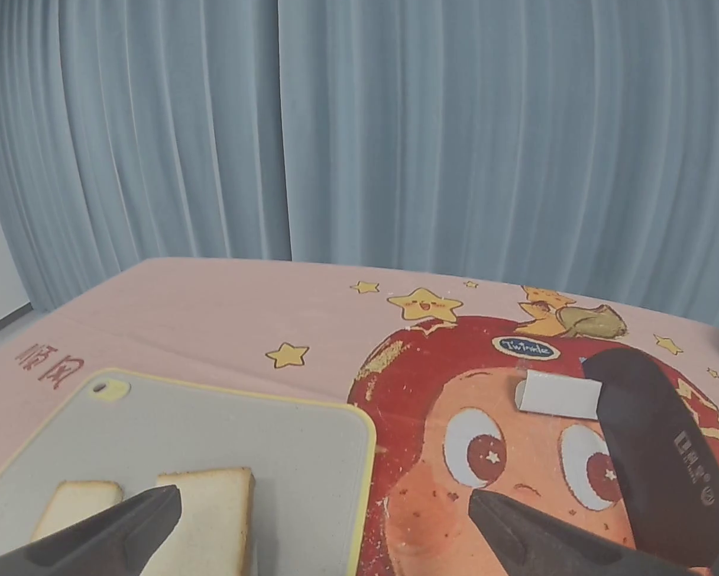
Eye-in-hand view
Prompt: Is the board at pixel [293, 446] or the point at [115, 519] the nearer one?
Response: the point at [115, 519]

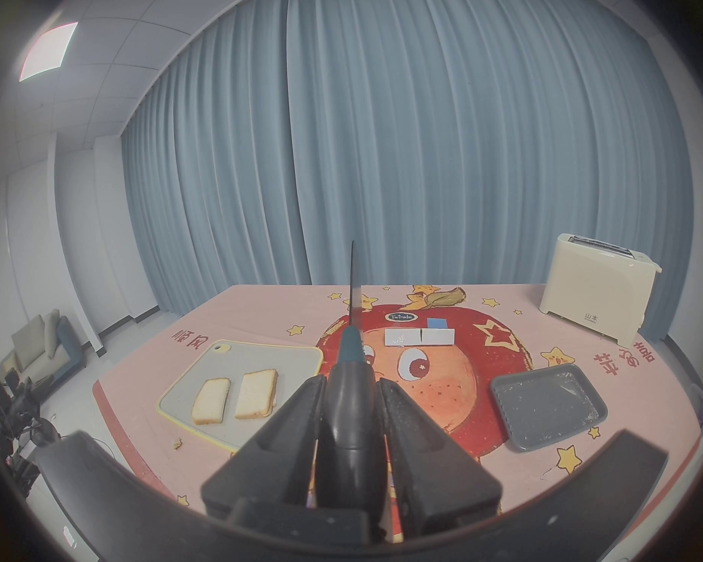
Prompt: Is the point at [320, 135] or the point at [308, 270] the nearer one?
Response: the point at [320, 135]

